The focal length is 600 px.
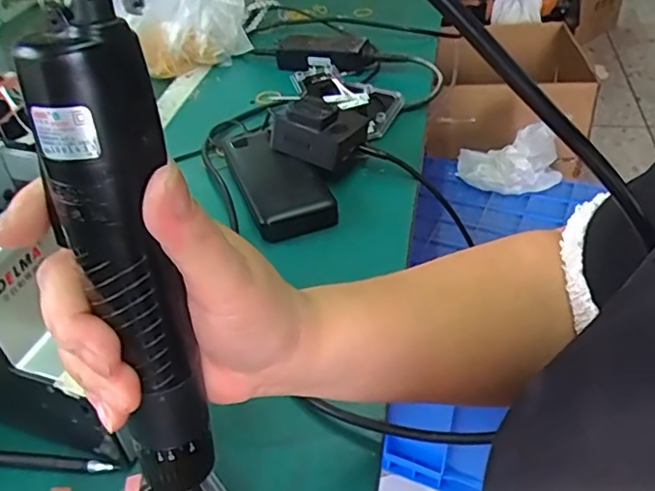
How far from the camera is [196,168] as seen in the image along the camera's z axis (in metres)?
0.647

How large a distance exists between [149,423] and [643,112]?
2338 millimetres

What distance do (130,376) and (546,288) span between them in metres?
0.220

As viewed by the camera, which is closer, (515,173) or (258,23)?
(258,23)

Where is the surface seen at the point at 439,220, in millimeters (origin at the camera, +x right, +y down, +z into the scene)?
(219, -48, 1176)

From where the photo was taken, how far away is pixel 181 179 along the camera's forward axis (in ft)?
0.641

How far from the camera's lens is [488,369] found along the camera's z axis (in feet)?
1.056

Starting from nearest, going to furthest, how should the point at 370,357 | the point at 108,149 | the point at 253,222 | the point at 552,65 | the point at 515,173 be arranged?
the point at 108,149 < the point at 370,357 < the point at 253,222 < the point at 515,173 < the point at 552,65

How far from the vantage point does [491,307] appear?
318 millimetres

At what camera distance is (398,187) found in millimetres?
583

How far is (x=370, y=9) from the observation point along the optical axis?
3.244 feet

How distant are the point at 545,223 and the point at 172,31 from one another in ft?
2.517

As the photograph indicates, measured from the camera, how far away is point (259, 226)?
541 mm

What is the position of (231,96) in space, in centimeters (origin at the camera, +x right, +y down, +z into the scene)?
(-12.6, -19.7, 79.5)

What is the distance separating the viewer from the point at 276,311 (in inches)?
9.83

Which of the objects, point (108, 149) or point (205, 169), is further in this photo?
point (205, 169)

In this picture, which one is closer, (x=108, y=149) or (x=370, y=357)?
(x=108, y=149)

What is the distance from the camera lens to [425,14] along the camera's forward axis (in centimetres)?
99.1

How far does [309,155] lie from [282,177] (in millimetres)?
34

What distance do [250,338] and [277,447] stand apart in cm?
17.1

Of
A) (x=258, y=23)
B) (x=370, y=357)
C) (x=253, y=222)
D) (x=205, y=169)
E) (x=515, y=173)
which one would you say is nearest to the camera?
(x=370, y=357)

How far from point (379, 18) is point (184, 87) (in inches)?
13.62

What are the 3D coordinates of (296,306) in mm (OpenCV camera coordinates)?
(-14, 27, 266)
